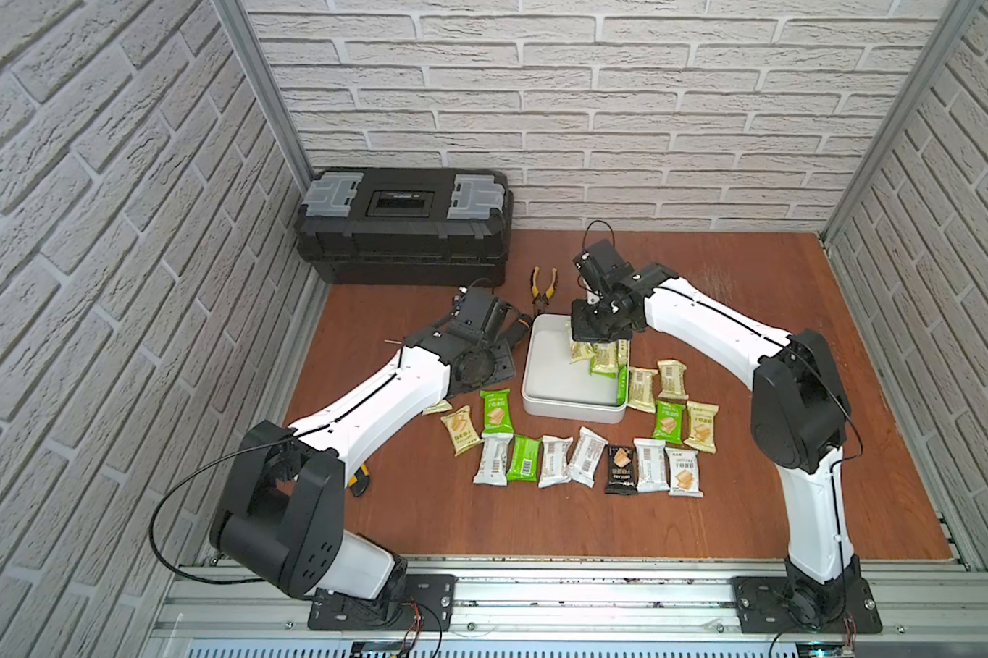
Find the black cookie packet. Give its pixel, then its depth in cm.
(621, 462), 87.4 cm
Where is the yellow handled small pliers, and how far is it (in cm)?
(539, 305), 109.2 cm
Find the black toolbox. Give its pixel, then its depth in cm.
(428, 227), 100.7 cm
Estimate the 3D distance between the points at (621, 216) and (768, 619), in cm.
81.8
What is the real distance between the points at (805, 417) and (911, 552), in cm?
48.1
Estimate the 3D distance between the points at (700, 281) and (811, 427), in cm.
61.7
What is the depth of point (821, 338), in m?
0.557
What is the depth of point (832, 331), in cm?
106.5
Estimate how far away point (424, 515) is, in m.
0.836
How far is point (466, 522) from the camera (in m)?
0.829
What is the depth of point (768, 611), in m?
0.747
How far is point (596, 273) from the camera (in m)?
0.773
